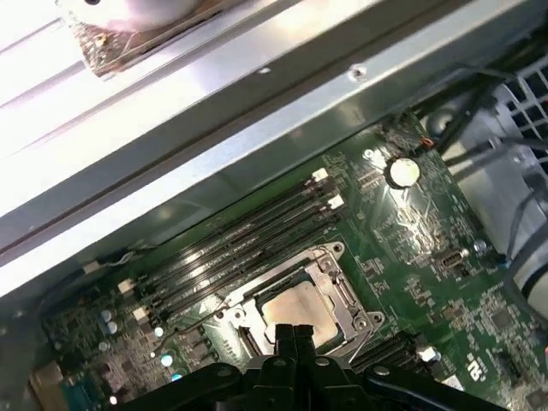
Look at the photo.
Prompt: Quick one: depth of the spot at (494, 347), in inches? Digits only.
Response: 9.2

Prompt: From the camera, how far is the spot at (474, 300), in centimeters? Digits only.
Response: 23.5

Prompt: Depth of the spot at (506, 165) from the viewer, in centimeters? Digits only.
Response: 25.2

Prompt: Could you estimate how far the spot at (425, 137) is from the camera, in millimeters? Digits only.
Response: 238

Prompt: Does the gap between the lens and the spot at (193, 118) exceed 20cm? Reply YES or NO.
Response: NO.

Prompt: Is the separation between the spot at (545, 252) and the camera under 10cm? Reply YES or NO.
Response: NO.

